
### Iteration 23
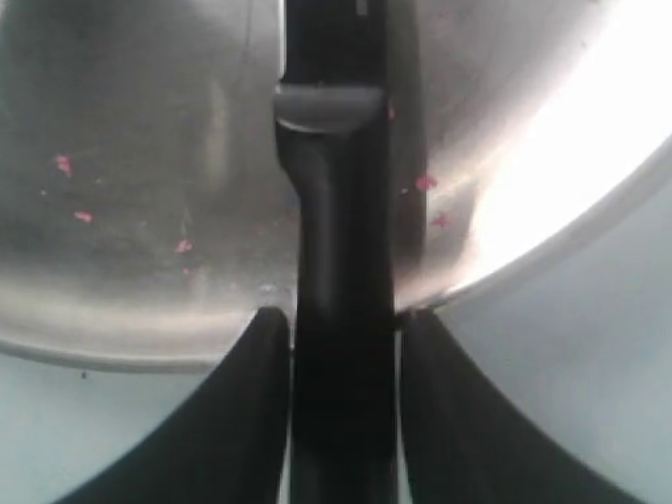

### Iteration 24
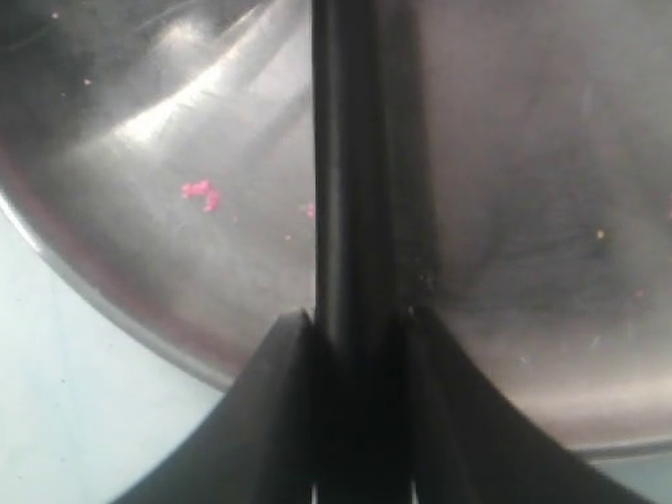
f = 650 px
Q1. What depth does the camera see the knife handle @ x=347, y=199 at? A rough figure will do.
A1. Approx. 107 mm

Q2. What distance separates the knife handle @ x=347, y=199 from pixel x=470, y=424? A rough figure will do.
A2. Approx. 43 mm

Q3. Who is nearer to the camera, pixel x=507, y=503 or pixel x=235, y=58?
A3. Pixel x=507, y=503

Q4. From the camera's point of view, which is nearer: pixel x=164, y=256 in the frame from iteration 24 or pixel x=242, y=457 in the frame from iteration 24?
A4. Pixel x=242, y=457 in the frame from iteration 24

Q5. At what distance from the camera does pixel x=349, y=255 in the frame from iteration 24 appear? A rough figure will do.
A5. Approx. 106 mm

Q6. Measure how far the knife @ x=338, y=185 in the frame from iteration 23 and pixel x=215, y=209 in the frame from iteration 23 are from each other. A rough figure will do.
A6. Approx. 36 mm

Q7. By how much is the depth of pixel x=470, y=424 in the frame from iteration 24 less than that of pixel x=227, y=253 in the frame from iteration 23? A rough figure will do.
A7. 57 mm

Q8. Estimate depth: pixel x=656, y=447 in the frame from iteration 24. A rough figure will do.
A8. Approx. 115 mm

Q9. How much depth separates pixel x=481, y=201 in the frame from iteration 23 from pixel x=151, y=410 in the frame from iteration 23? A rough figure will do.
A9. Approx. 22 mm

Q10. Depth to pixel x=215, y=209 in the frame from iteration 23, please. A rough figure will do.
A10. Approx. 133 mm

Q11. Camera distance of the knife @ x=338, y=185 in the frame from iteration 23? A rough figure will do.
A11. Approx. 108 mm

